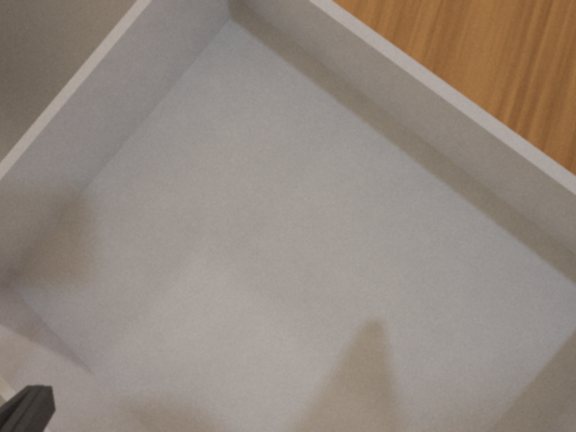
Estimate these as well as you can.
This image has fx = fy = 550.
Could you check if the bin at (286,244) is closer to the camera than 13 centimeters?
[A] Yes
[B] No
[B] No

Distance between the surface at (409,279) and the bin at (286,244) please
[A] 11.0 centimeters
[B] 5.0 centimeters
[B] 5.0 centimeters

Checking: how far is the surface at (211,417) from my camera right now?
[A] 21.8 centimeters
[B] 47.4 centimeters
[A] 21.8 centimeters

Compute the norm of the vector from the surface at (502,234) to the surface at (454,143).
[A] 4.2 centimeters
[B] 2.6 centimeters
[A] 4.2 centimeters

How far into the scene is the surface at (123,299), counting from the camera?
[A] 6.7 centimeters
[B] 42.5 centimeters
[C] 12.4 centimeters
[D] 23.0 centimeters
[D] 23.0 centimeters

